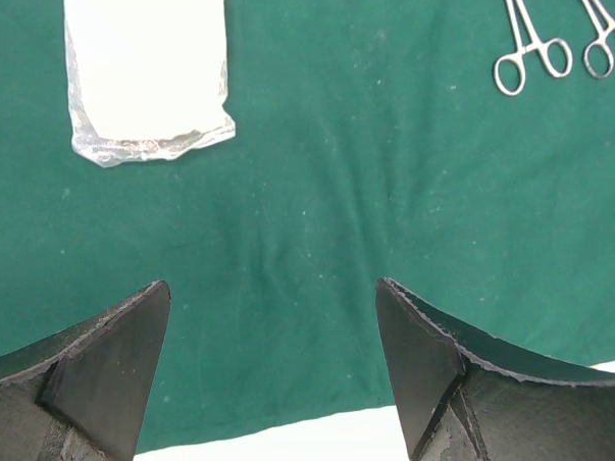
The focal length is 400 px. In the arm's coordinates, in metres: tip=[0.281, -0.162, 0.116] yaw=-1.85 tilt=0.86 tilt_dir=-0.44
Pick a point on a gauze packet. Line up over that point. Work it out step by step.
Gauze packet: pixel (147, 63)
Where the gripper would land: (250, 258)
Gap right in the image ≈ -0.059 m
Gap up in the image ≈ 0.112 m
Image right, in the arm's axes = (cos(yaw), sin(yaw)) = (cos(-1.85), sin(-1.85)) = (-0.276, -0.961)
Image up, in the arm's axes = (-sin(yaw), cos(yaw)) = (0.961, -0.276)
Move = gap right * image right + gap up * image up = -0.059 * (-0.276, -0.961) + 0.112 * (0.961, -0.276) = (0.124, 0.026) m
Target = tip + move = (0.281, -0.162) + (0.124, 0.026) = (0.405, -0.136) m
Length of the move = sqrt(0.124^2 + 0.026^2) = 0.127 m
Lined up before the move (within 0.02 m)? 0.127 >= 0.02, so no
